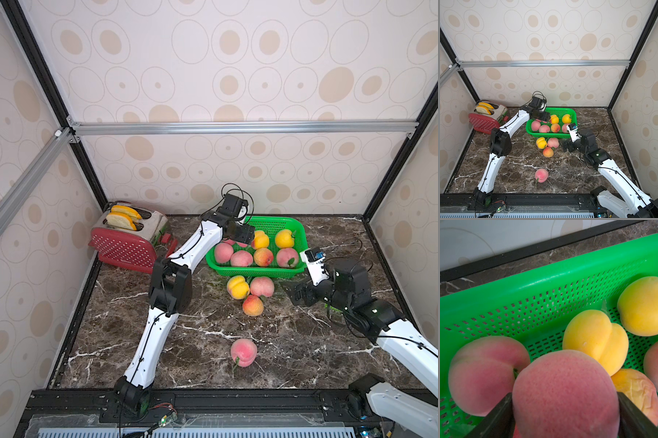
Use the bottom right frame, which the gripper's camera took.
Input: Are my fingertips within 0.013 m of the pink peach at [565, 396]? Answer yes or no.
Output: No.
